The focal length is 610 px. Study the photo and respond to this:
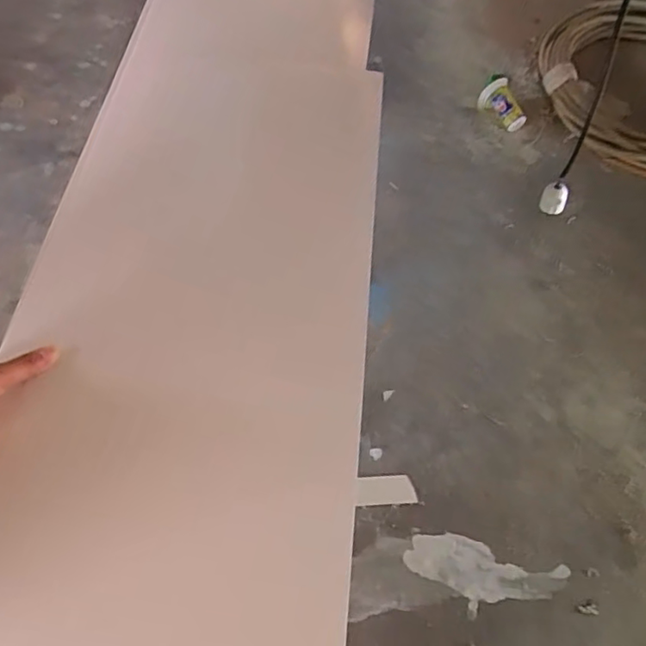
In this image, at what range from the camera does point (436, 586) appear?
0.793 m

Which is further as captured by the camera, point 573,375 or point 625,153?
point 625,153

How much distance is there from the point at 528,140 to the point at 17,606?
3.413 feet

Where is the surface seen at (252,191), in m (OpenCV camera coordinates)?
(-0.097, -0.184, 0.864)

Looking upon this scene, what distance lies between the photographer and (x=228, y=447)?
62.7cm

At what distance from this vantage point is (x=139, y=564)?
580 mm

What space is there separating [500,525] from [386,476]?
171 millimetres

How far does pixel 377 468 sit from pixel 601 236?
1.785ft

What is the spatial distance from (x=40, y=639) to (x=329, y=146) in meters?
0.617

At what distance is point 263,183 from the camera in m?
0.856

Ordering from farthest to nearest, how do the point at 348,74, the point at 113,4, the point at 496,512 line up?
1. the point at 113,4
2. the point at 496,512
3. the point at 348,74

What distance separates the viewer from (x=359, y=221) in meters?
0.843

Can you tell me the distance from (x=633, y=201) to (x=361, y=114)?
0.557 meters

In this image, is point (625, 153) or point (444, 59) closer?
point (625, 153)

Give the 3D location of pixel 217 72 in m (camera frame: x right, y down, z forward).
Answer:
(-0.138, -0.331, 0.819)

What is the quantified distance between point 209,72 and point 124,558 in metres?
0.602

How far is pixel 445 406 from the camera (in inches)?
35.87

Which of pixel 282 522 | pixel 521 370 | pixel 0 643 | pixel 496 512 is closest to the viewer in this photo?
pixel 0 643

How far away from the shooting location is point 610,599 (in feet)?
2.518

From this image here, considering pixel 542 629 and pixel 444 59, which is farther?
pixel 444 59

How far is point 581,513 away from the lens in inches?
32.33

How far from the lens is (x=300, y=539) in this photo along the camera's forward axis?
26.06 inches

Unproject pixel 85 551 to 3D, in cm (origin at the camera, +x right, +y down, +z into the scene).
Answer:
(-21.8, 21.1, 57.0)
